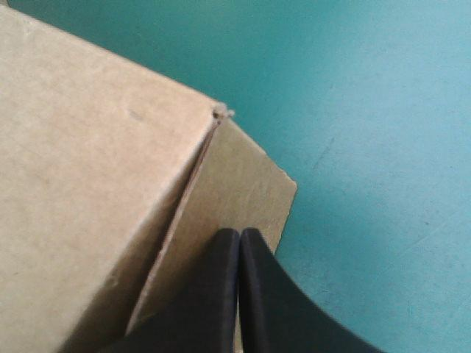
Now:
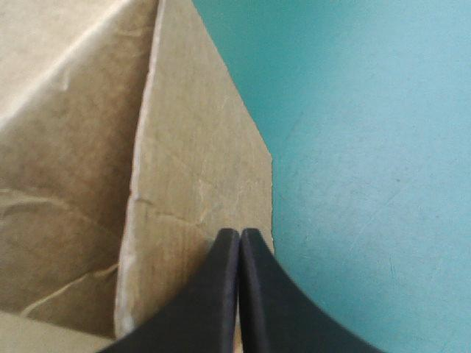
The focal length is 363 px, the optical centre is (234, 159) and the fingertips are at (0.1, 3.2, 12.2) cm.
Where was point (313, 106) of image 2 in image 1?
[345, 134]
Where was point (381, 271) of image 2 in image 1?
[398, 312]
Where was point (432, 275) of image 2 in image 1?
[448, 322]
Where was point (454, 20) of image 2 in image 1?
out of view
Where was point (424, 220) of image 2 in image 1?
[448, 268]
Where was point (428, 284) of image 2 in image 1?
[443, 329]
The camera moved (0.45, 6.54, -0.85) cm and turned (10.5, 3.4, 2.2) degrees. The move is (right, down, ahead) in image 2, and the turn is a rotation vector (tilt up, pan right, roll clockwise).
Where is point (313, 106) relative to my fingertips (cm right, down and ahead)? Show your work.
Match in image 1: (345, 134)
Lens distortion: small
Without the rotation = (345, 134) rotated by (-10.5, -3.4, -2.2) degrees = (322, 197)
Parallax in y = 197 - 106 = 91 px
Pixels from centre = 197 - 159 = 38 px
Depth = (focal length * move down - pixels from centre * move ahead) / parallax = (363 * 6.54 - 38 * (-0.85)) / 91 = (2374.02 - (-32.3)) / 91 = 2406.32 / 91 = 26.4 cm
Right of the camera = (x - centre x) * depth / focal length = (313 - 234) * 26.4 / 363 = 5.7 cm
Down from the camera = (y - centre y) * depth / focal length = (106 - 159) * 26.4 / 363 = -3.9 cm
Offset = (right, down, depth) - fingertips = (5.7, -3.9, 26.4) - (0.1, 3.2, 12.2) = (5.6, -7.1, 14.2) cm
Would the fingertips close on that exact spot? no
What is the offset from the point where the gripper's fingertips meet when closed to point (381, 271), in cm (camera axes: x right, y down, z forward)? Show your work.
Match in image 1: (398, 312)
Lens distortion: small
Without the rotation = (398, 312) rotated by (-10.5, -3.4, -2.2) degrees = (395, 386)
Parallax in y = 386 - 271 = 115 px
Pixels from centre = 386 - 159 = 227 px
Depth = (focal length * move down - pixels from centre * move ahead) / parallax = (363 * 6.54 - 227 * (-0.85)) / 115 = (2374.02 - (-192.95)) / 115 = 2566.97 / 115 = 22.3 cm
Right of the camera ≈ 8.9 cm
Down from the camera ≈ 6.8 cm
Offset = (right, down, depth) - fingertips = (8.9, 6.8, 22.3) - (0.1, 3.2, 12.2) = (8.8, 3.6, 10.1) cm
Would the fingertips close on that exact spot? no
